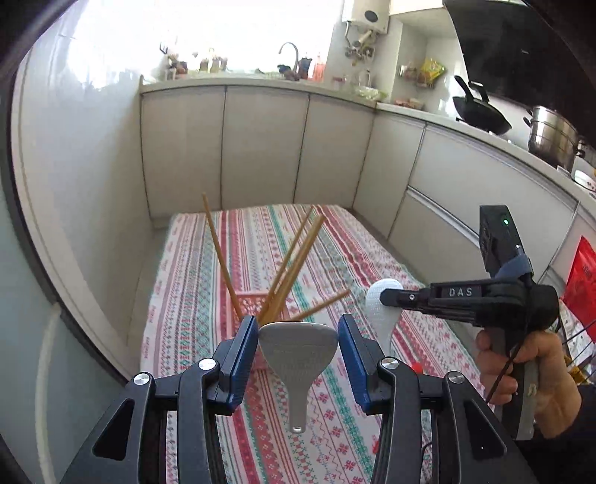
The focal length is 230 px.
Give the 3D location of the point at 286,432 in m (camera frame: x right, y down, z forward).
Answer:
(-0.017, 0.230, 0.246)

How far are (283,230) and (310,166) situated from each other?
685 millimetres

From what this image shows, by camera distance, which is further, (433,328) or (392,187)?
(392,187)

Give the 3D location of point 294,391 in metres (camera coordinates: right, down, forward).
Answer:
(-0.003, 0.073, 0.114)

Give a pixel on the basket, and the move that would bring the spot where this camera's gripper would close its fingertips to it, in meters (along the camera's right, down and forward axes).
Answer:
(253, 302), offset (-0.064, 0.022, 0.181)

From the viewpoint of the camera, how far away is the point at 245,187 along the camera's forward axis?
112.7cm

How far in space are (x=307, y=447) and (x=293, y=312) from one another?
241 millimetres

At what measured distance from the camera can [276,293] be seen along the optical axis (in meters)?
0.304

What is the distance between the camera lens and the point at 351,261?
0.575m

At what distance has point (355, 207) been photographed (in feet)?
4.642

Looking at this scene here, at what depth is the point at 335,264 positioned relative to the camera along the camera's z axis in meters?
0.557

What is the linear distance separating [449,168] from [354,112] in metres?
0.610

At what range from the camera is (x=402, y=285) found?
1.710ft

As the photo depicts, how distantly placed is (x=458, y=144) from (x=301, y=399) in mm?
985

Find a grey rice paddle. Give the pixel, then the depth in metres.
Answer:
[298, 353], 0.118 metres

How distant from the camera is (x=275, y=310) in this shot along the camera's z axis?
0.293m

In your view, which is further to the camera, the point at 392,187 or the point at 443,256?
the point at 392,187

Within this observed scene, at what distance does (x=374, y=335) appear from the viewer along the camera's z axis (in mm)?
399

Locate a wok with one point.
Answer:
(480, 110)

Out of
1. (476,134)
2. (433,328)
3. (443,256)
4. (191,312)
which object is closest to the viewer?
(191,312)
